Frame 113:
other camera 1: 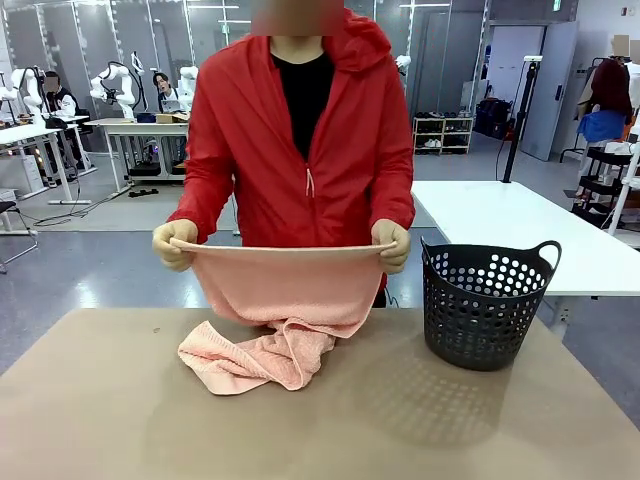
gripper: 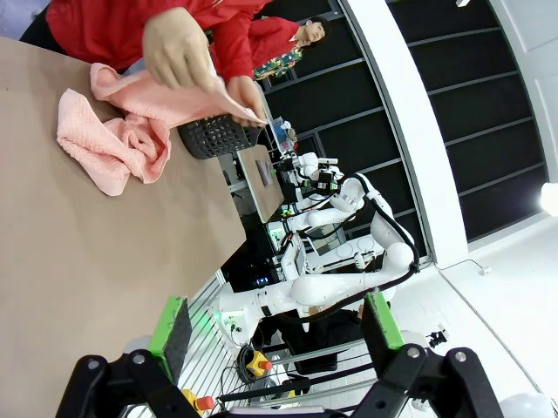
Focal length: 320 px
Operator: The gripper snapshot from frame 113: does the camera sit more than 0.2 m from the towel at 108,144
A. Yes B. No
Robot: A
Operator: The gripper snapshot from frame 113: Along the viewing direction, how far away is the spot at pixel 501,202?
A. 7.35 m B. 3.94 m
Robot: B
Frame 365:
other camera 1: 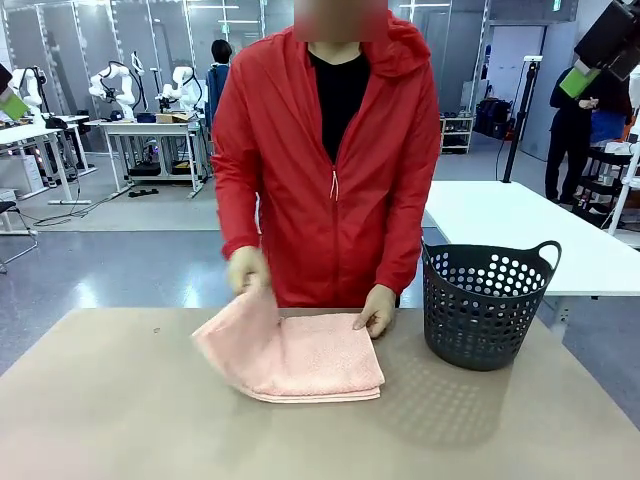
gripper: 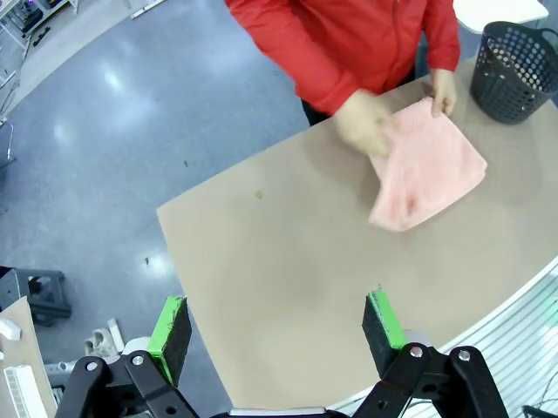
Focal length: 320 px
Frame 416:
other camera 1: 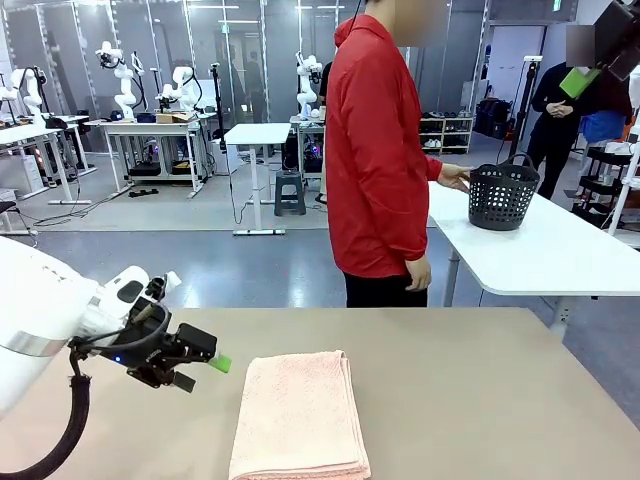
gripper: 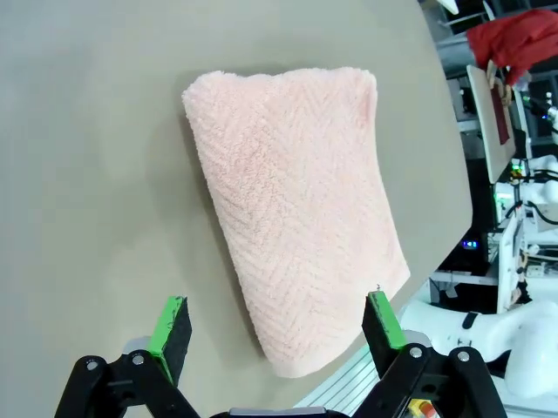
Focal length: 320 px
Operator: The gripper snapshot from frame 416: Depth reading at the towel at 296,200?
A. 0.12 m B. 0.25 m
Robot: B
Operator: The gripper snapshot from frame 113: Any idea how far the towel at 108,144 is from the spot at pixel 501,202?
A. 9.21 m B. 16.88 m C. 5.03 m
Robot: C
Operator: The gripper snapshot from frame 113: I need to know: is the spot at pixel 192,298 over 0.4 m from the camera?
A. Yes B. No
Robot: A
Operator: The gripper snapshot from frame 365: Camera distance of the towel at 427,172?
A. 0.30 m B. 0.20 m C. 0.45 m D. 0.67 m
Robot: D
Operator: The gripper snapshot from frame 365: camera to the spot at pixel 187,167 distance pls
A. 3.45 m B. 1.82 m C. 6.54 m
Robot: B
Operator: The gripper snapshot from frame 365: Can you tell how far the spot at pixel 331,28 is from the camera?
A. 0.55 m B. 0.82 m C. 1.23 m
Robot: A
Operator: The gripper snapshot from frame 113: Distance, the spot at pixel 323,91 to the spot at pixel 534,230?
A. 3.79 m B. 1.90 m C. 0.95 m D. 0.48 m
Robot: A
